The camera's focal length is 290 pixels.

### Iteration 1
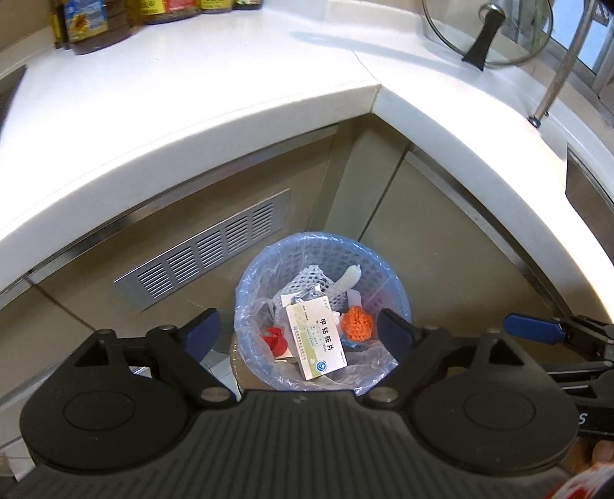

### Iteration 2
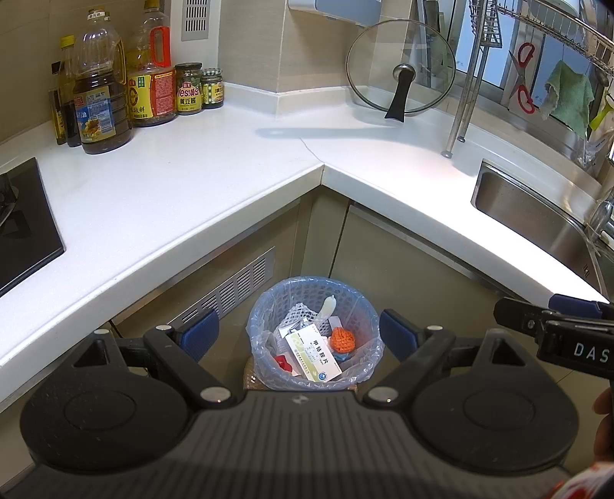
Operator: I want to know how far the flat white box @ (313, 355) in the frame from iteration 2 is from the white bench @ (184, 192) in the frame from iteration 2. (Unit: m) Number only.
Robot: 0.384
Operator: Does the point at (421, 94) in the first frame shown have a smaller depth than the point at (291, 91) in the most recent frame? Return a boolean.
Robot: True
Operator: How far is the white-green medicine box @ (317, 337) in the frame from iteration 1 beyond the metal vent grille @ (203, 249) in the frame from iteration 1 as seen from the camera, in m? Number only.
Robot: 0.114
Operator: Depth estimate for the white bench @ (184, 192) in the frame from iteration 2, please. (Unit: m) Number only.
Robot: 0.347
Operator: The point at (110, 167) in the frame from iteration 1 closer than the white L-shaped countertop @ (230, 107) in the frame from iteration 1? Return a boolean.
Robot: True
